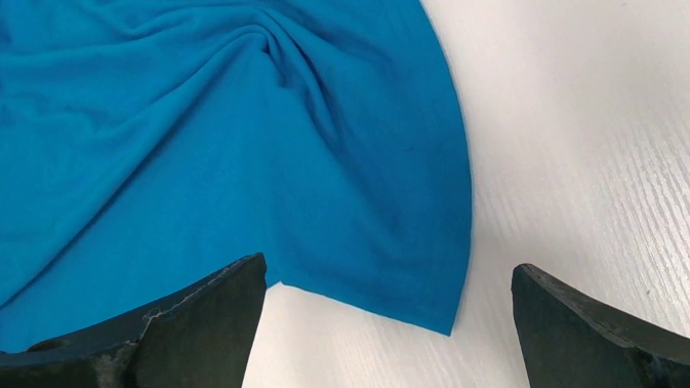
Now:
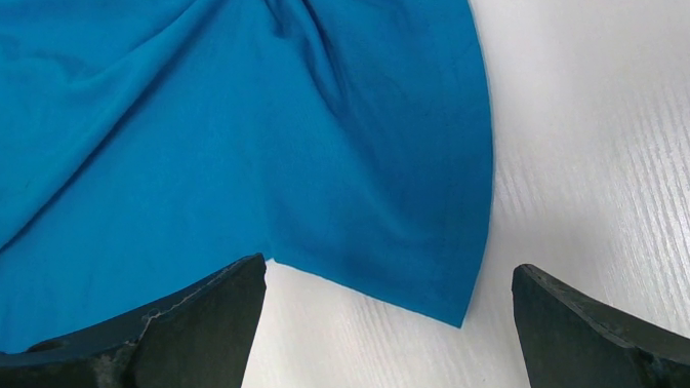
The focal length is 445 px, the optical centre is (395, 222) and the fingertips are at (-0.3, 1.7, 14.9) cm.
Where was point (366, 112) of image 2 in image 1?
[360, 149]
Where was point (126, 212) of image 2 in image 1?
[144, 247]
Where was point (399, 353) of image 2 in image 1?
[396, 364]
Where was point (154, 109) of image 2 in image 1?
[171, 153]
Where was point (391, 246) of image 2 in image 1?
[386, 265]
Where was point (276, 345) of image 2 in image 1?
[284, 362]
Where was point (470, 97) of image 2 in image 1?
[448, 133]
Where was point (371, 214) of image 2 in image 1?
[368, 237]
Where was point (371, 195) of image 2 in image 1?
[367, 221]
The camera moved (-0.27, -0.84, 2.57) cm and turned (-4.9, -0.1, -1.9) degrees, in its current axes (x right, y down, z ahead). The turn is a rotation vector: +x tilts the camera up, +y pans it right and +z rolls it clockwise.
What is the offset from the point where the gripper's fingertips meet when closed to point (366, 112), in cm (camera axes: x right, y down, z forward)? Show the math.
Same point in image 1: (360, 149)
Lens distortion: small
Corrected for the turn = (360, 149) rotated by (4.9, 0.1, 1.9) degrees = (363, 108)
Parallax in y = 108 − 112 = -4 px, too small to triangulate
Estimated depth ≈ 20.2 cm
Right of the camera = (x − centre x) × depth ÷ focal length = (366 − 395) × 20.2 ÷ 445 = -1.3 cm
Down from the camera = (y − centre y) × depth ÷ focal length = (112 − 222) × 20.2 ÷ 445 = -5.0 cm
Offset = (right, down, depth) − fingertips = (-1.3, -5.0, 20.2) − (-0.3, 1.7, 14.9) = (-1.0, -6.7, 5.3) cm
Between the fingers? no
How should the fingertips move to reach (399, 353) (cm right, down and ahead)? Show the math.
Same point in image 1: (396, 364)
Lens distortion: small
Corrected for the turn = (396, 364) rotated by (4.9, 0.1, 1.9) degrees = (393, 323)
Parallax in y = 323 − 353 = -30 px
Pixels from centre = 323 − 222 = 101 px
Depth = (focal length × move down − pixels from centre × move ahead) ÷ parallax = (445 × (-0.84) − 101 × 2.57) ÷ (-30) = (-373.8 − 259.57) ÷ (-30) = -633.37 ÷ (-30) = 21.1 cm
Right of the camera = (x − centre x) × depth ÷ focal length = (399 − 395) × 21.1 ÷ 445 = 0.2 cm
Down from the camera = (y − centre y) × depth ÷ focal length = (353 − 222) × 21.1 ÷ 445 = 6.2 cm
Offset = (right, down, depth) − fingertips = (0.2, 6.2, 21.1) − (-0.3, 1.7, 14.9) = (0.5, 4.5, 6.2) cm
Between the fingers? no
